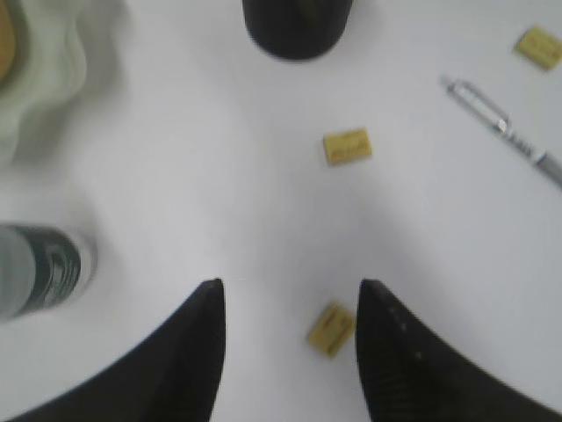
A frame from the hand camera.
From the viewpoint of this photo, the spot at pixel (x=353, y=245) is 12.1 in away.
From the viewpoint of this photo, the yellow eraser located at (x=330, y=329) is 11.5 in away.
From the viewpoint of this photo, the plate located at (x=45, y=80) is 12.1 in away.
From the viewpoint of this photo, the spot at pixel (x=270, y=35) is 11.8 in away.
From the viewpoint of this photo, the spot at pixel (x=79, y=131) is 12.3 in away.
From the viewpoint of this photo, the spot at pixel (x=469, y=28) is 12.8 in away.
